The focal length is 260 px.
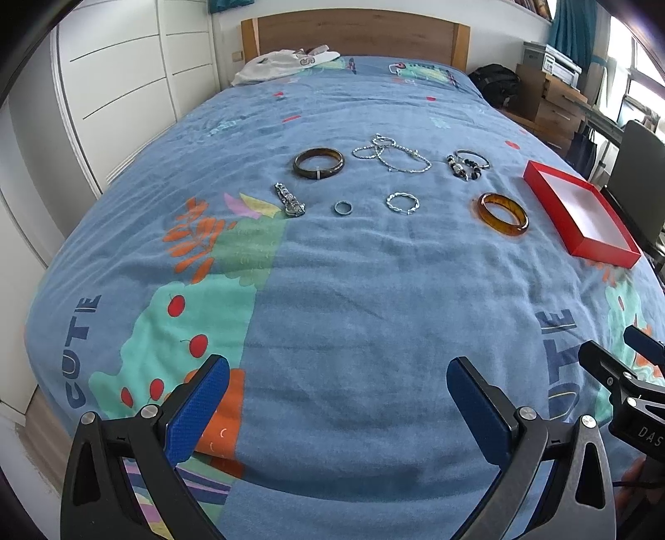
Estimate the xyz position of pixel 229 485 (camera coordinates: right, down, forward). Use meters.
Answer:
(-0.080, 0.148, 0.131)

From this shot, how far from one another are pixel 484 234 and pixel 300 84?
1004 mm

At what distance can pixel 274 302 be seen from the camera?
21.4 centimetres

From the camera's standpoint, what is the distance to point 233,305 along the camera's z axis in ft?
0.702

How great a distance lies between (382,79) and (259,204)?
1.087 metres

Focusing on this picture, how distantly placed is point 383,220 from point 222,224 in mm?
186

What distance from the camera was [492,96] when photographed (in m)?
1.110

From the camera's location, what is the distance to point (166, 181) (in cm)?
35.9

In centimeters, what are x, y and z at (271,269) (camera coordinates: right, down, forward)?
(-6.2, -1.3, 23.4)

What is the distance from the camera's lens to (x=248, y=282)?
22.7cm

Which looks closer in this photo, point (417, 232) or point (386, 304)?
point (386, 304)

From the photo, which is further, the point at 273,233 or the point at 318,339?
the point at 273,233

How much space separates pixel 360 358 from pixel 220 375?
11.2 cm

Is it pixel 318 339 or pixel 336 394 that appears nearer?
pixel 336 394

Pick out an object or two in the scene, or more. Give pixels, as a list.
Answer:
- red box [582,216]
- black chair [640,175]

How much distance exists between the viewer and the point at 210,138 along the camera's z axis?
0.461 metres

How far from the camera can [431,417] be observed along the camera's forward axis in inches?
6.20

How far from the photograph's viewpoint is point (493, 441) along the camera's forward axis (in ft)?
0.198
